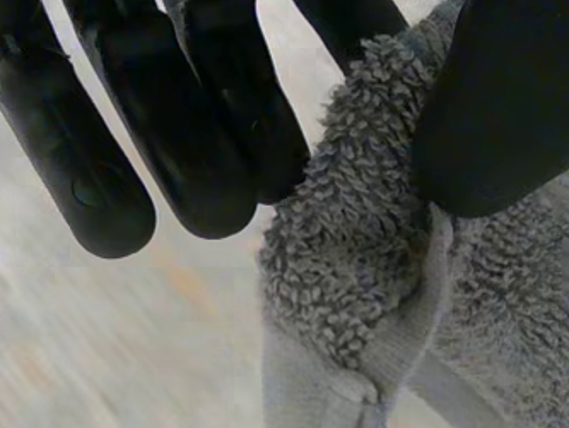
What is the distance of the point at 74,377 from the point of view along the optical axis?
54.3 cm

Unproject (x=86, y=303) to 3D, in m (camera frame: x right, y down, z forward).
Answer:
(-0.166, 0.076, 0.561)

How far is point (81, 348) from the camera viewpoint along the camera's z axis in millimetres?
549

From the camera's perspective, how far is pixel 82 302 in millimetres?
562

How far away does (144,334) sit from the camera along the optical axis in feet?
1.768

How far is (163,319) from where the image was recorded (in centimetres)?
53.9

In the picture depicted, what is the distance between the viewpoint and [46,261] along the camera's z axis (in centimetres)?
58.4

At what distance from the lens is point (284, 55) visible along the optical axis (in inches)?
23.13

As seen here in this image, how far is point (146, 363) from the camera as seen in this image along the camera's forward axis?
531 millimetres

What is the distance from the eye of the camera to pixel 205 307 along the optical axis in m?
0.533

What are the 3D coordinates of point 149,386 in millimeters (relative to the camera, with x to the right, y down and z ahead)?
(-106, 136, 525)
